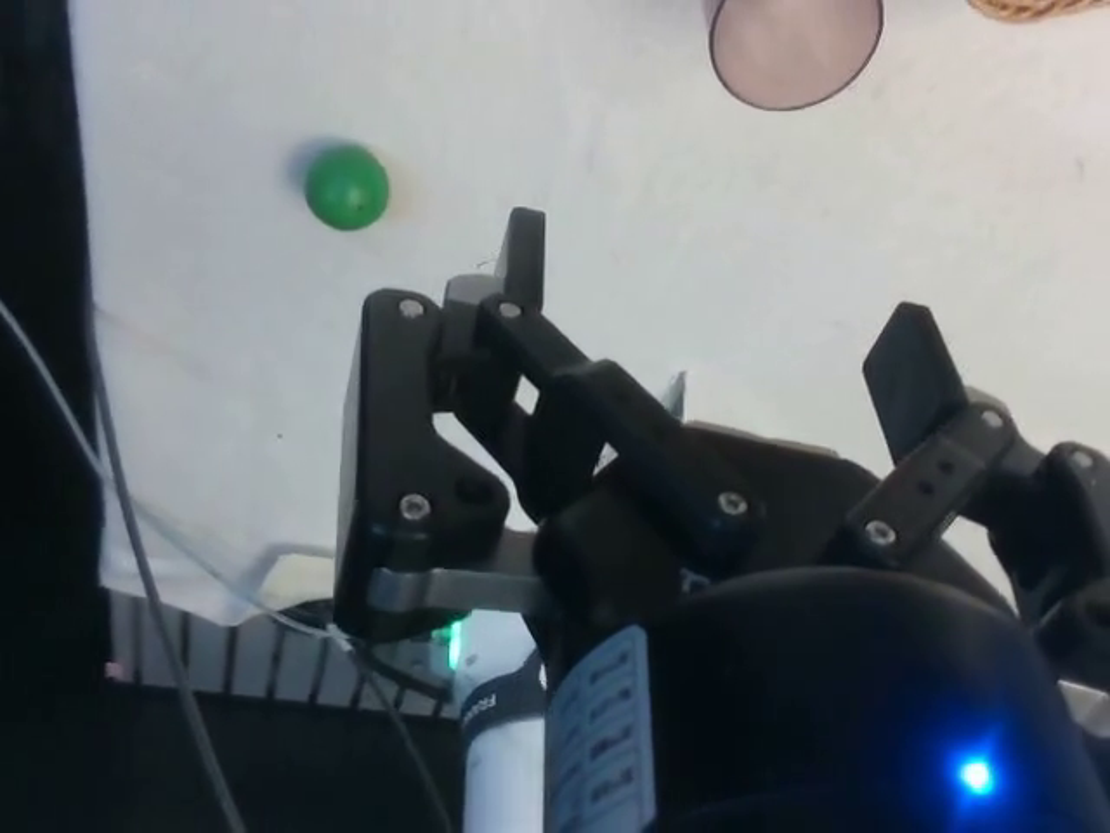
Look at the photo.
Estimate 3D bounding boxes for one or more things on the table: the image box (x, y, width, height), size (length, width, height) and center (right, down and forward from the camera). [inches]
1. green ball: [305, 146, 85, 85]; [1.7, 1.2, 1.7]; [-4.3, -4.9, 22.3] in

